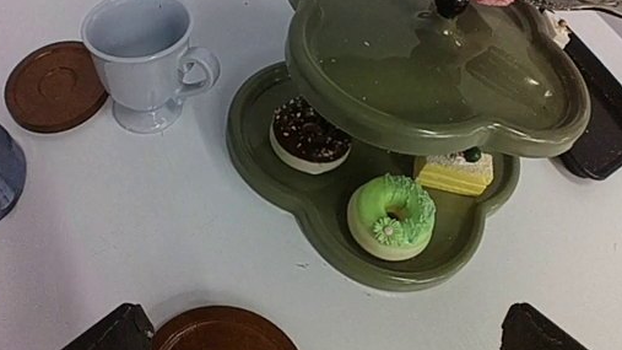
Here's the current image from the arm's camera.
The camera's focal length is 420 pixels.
To nudge the yellow cake @ (453,172) with the gripper, which way should the gripper head, right or left, from the camera's view? -> Right.
Someone behind the camera has a finger on the yellow cake @ (453,172). Should I tell them to slide it left or right to reach the chocolate cake @ (309,134)? -> Left.
